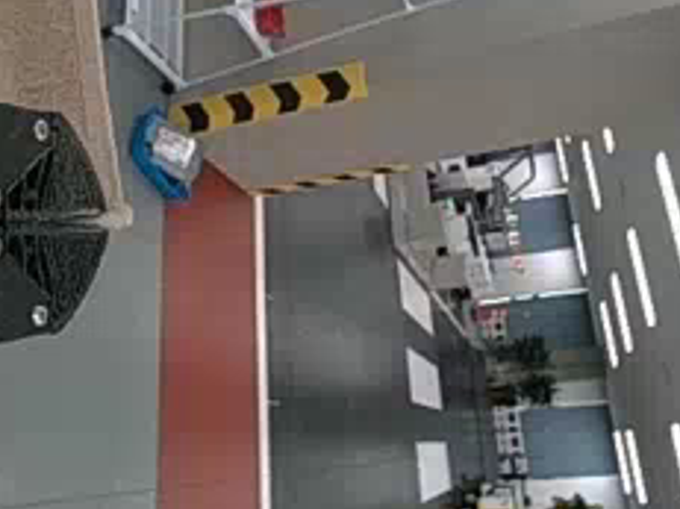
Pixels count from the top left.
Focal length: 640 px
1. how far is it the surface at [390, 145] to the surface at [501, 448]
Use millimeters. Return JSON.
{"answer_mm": 13036}
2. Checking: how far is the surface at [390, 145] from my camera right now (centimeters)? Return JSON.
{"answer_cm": 273.7}
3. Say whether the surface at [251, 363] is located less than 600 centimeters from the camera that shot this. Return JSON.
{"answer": true}
